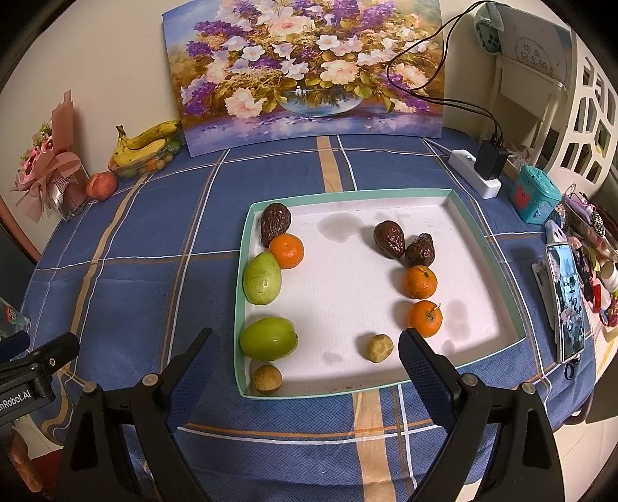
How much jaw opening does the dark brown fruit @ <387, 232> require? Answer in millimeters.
roughly 44 millimeters
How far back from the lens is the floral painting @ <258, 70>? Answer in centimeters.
roughly 34.4 centimeters
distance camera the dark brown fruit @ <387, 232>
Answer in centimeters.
roughly 25.3 centimeters
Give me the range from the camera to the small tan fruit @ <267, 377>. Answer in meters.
roughly 0.184 meters
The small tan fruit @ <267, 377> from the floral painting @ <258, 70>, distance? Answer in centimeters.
roughly 51.0 centimeters
